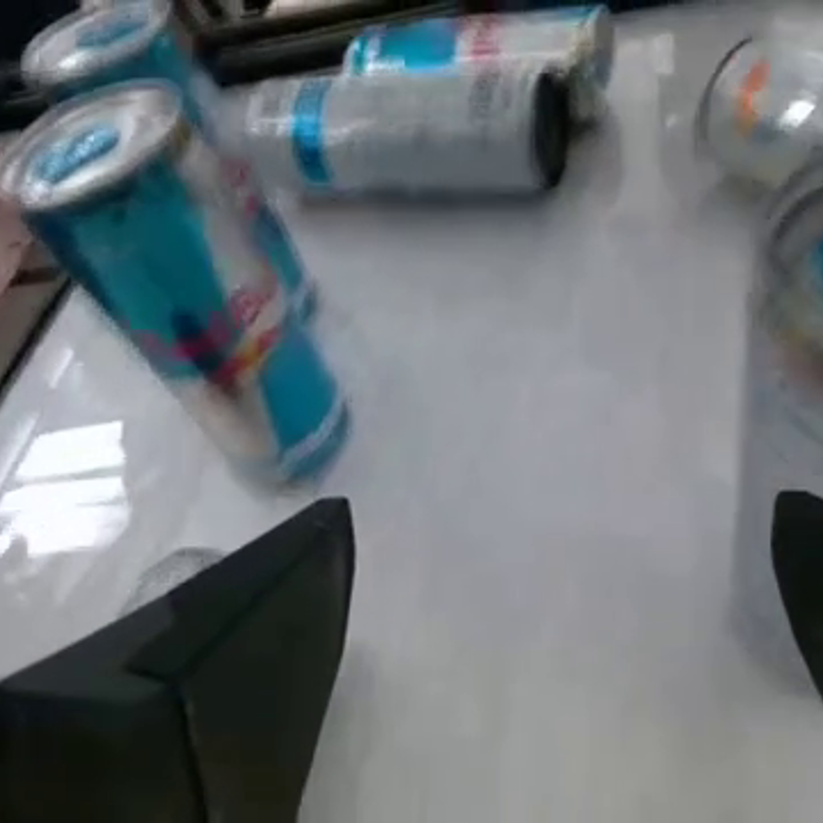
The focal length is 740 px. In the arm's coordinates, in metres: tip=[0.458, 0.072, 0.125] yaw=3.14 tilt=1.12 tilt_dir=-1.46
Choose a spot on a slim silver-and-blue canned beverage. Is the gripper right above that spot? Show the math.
Slim silver-and-blue canned beverage: pixel (113, 44)
Spot straight below the gripper: (639, 776)
Offset right in the picture ≈ -0.132 m
Offset up in the picture ≈ 0.189 m
Picture right, in the arm's axes = (cos(yaw), sin(yaw)) = (cos(3.14), sin(3.14)) = (-1.000, 0.002)
Picture up, in the arm's axes = (-sin(yaw), cos(yaw)) = (-0.002, -1.000)
Move = offset right × picture right + offset up × picture up = -0.132 × (-1.000, 0.002) + 0.189 × (-0.002, -1.000) = (0.132, -0.189) m
Goal = tip + move = (0.458, 0.072) + (0.132, -0.189) = (0.590, -0.117) m
Length of the move = √(0.132² + (-0.189)²) = 0.231 m
Lined up (within 0.02 m)? 0.231 ≥ 0.02, so no
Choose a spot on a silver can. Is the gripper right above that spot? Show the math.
Silver can: pixel (387, 133)
Spot straight below the gripper: (639, 776)
Offset right in the picture ≈ -0.074 m
Offset up in the picture ≈ 0.262 m
Picture right, in the arm's axes = (cos(yaw), sin(yaw)) = (cos(3.14), sin(3.14)) = (-1.000, 0.002)
Picture up, in the arm's axes = (-sin(yaw), cos(yaw)) = (-0.002, -1.000)
Move = offset right × picture right + offset up × picture up = -0.074 × (-1.000, 0.002) + 0.262 × (-0.002, -1.000) = (0.073, -0.262) m
Goal = tip + move = (0.458, 0.072) + (0.073, -0.262) = (0.531, -0.190) m
Length of the move = √(0.073² + (-0.262)²) = 0.272 m
Lined up (within 0.02 m)? 0.272 ≥ 0.02, so no
